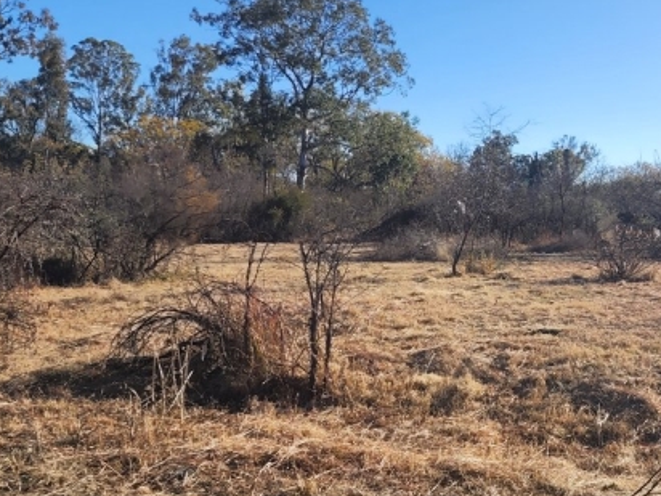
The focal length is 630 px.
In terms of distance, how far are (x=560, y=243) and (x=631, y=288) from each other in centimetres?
965

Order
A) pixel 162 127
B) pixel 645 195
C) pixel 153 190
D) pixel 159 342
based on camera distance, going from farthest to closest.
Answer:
pixel 162 127 > pixel 645 195 > pixel 153 190 > pixel 159 342

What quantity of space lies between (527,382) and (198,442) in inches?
114

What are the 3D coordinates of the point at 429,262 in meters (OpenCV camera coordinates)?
(2.79, 0.41, 17.37)

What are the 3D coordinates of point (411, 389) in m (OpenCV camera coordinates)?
(0.71, 1.22, 5.38)

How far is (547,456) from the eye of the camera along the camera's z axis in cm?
404

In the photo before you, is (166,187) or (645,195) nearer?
(166,187)

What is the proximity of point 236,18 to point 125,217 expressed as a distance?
2067cm

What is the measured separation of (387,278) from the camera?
13.7 metres

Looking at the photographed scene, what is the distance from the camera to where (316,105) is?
30840 mm

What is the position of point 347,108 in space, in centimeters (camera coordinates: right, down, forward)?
(105, -650, 3093)

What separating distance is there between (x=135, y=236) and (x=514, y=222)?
13.5 m

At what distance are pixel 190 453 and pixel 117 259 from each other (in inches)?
373

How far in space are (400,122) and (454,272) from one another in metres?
16.7

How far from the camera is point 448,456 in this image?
3940 millimetres

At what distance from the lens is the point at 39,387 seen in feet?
18.7

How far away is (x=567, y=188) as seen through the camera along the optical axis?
25.1 m

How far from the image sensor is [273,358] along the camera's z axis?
5.28 m

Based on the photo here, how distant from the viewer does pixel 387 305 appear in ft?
32.1

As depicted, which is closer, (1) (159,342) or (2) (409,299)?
(1) (159,342)

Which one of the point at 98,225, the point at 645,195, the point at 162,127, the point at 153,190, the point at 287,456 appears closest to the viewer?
the point at 287,456

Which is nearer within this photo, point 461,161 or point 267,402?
point 267,402

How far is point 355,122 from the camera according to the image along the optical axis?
30.4 m
